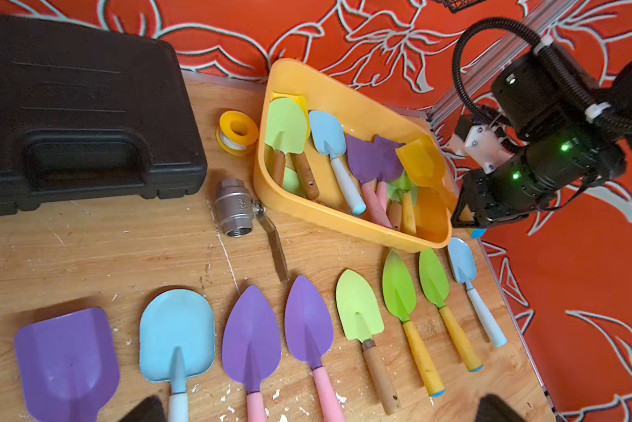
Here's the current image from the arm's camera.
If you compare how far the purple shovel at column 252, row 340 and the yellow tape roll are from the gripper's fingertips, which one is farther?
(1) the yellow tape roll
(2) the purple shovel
(1)
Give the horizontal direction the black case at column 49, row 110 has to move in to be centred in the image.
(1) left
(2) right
(2)
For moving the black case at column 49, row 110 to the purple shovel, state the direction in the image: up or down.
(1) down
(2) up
(1)
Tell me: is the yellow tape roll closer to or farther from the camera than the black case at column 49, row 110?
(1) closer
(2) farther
(2)
